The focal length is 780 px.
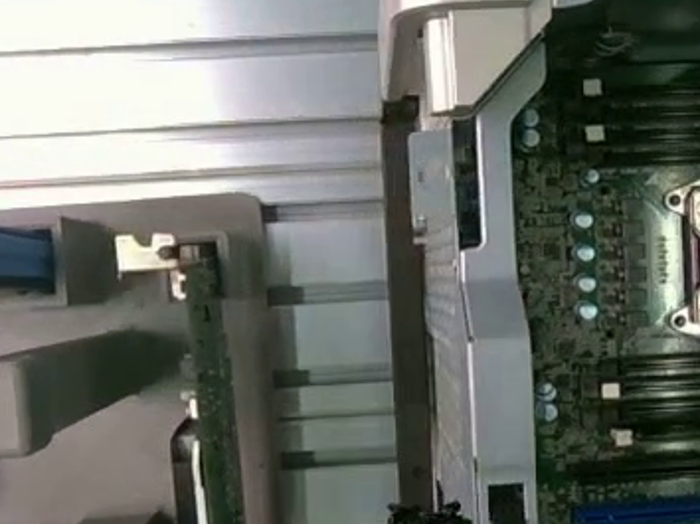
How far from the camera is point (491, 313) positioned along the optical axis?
0.698 ft

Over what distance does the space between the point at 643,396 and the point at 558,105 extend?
139 mm

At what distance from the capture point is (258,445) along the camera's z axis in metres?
0.372

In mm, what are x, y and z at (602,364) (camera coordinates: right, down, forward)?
(115, 47, 347)

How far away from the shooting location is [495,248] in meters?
0.222

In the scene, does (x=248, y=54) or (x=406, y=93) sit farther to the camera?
(x=248, y=54)

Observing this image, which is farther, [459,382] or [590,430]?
[590,430]

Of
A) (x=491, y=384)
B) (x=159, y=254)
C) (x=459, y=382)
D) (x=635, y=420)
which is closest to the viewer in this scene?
(x=491, y=384)

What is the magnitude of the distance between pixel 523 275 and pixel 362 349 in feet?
0.276

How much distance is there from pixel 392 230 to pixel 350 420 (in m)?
0.095

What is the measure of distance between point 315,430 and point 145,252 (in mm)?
158

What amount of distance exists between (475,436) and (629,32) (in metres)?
0.191

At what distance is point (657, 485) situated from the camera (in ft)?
1.150

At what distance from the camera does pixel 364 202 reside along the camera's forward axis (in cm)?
37.7

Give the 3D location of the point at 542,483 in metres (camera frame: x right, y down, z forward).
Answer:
(0.090, 0.103, 0.355)

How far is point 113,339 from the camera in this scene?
35.2 cm

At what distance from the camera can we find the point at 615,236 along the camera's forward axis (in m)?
0.354

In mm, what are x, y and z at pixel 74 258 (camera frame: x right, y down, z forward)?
(-119, -1, 343)

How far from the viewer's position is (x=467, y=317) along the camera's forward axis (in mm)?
213

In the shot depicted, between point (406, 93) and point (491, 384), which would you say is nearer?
point (491, 384)

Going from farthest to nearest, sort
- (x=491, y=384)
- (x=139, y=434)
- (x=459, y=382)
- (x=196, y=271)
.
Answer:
(x=139, y=434) > (x=196, y=271) > (x=459, y=382) > (x=491, y=384)

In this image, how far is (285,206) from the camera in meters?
0.379

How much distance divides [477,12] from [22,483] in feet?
0.997
